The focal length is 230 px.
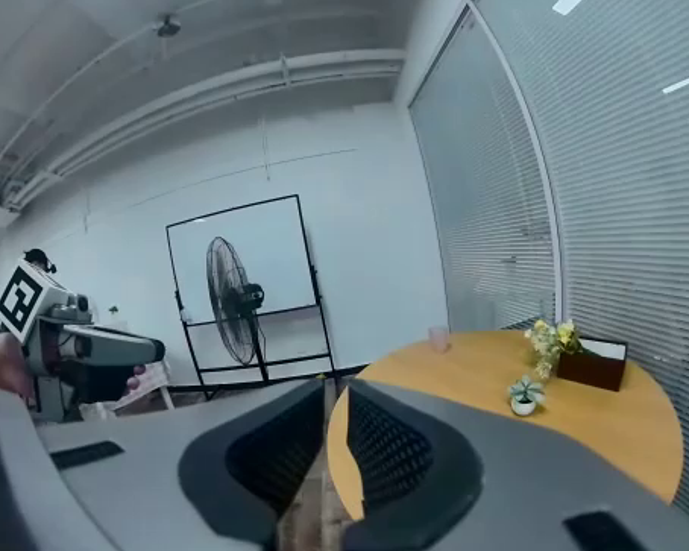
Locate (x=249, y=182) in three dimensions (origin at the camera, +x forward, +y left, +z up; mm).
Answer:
(2160, 975, 957)

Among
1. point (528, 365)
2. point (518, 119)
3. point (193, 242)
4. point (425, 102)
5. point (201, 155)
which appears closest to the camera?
point (528, 365)

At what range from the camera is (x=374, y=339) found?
227.9 centimetres

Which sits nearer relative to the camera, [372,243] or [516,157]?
[516,157]

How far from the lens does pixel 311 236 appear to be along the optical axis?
2.21 meters

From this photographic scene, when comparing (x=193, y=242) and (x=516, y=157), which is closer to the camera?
(x=516, y=157)

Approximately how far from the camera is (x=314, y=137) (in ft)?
7.08

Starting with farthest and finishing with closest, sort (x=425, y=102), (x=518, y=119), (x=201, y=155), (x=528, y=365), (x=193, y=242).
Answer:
(x=201, y=155), (x=193, y=242), (x=425, y=102), (x=518, y=119), (x=528, y=365)

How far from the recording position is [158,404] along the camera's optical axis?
1.97 m

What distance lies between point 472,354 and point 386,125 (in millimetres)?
2324

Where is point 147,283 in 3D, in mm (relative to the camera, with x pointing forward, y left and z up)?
(2147, 2261, -94)

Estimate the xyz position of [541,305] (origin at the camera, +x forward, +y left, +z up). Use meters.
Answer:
(0.944, -0.979, -0.153)

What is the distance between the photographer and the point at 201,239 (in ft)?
6.06

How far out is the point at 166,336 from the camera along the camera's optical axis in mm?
2193

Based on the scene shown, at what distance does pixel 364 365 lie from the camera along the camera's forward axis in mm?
2308

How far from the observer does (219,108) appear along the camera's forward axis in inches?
81.32

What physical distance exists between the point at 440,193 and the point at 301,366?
2.12 meters

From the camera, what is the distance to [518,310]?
3.674 feet

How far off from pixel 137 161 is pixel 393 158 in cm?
306.9

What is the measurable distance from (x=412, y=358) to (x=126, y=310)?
319.4 centimetres

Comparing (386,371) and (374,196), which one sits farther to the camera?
(374,196)

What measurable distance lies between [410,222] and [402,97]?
125.4 centimetres

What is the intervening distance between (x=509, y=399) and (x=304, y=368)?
2064 mm
